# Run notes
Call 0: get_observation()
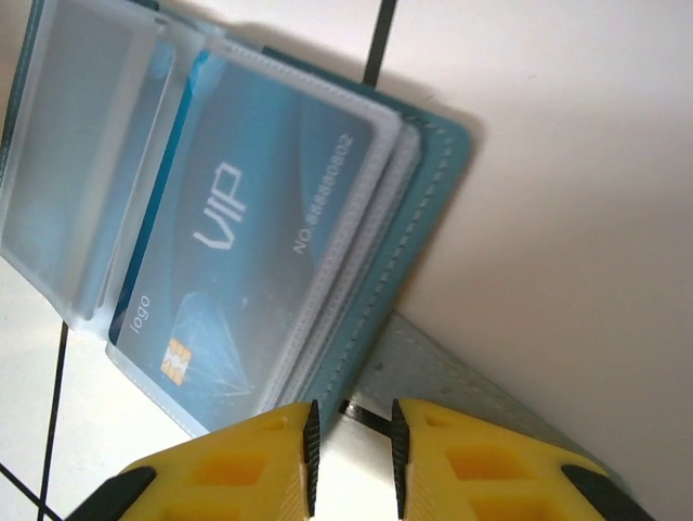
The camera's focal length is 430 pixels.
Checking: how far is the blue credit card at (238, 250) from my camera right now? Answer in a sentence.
That's 4.0 inches.

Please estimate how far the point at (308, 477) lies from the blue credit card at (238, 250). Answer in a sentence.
My estimate is 2.0 inches.

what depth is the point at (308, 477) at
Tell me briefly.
Maybe 3.4 inches.

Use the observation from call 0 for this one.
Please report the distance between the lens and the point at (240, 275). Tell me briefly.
Close to 4.0 inches.

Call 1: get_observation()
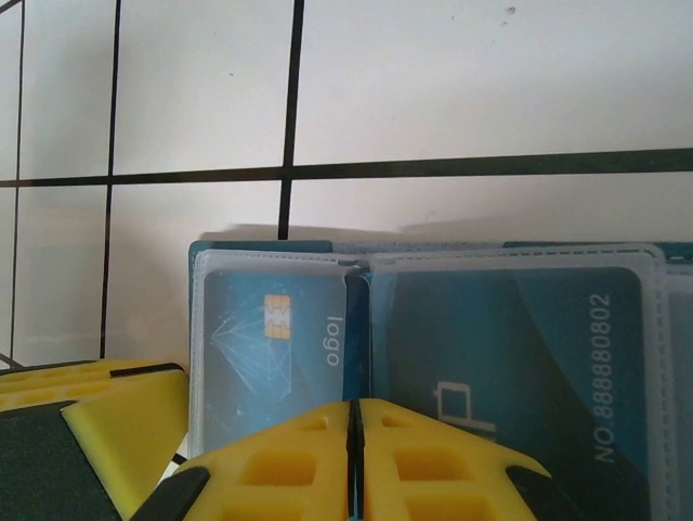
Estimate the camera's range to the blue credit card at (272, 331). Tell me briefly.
Estimated at 4.2 inches.

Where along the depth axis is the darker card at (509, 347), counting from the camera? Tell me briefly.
3.0 inches from the camera.

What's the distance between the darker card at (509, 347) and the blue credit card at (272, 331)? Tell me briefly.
~2.2 inches

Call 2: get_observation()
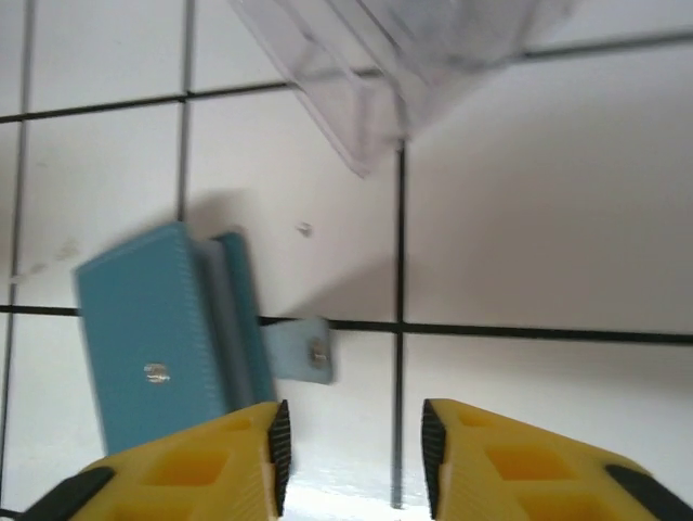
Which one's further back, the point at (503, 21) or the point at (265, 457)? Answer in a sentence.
The point at (503, 21) sits farther back.

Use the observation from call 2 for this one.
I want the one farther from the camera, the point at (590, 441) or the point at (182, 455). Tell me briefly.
the point at (590, 441)

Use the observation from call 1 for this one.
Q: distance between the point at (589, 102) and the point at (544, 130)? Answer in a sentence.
The distance is about 0.3 inches.

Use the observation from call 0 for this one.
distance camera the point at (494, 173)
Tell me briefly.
3.4 inches from the camera.

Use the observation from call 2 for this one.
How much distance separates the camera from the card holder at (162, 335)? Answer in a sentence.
It's 6.2 inches away.

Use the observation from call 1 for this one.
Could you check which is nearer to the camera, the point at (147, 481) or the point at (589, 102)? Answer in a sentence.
The point at (589, 102) sits closer.

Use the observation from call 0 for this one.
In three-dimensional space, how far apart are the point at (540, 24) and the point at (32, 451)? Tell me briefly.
~8.9 inches

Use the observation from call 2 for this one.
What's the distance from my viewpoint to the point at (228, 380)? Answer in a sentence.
That's 6.2 inches.

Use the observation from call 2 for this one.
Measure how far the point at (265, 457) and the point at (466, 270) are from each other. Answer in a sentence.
I'd say 4.2 inches.

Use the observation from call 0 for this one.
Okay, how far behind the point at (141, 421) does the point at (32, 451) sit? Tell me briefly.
Something like 1.2 inches.

